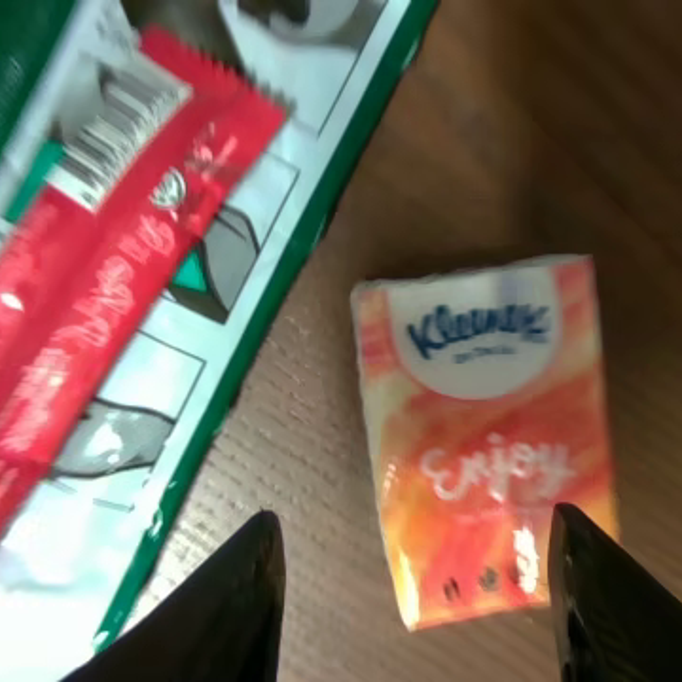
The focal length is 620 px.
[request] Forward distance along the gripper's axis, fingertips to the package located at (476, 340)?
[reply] 4.3 cm ahead.
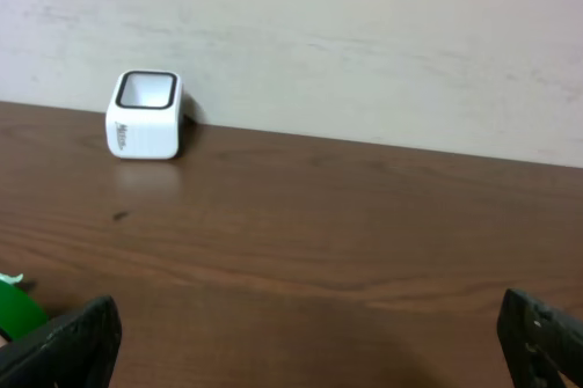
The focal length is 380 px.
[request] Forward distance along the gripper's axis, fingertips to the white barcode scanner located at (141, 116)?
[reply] 38.9 cm ahead.
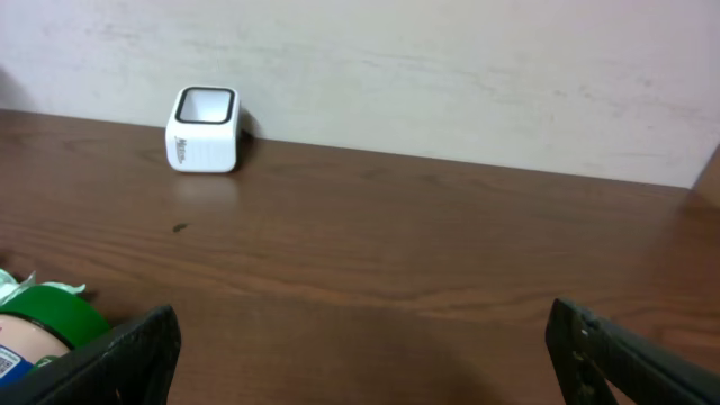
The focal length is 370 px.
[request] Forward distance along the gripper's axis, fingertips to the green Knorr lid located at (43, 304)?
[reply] 9.5 cm ahead.
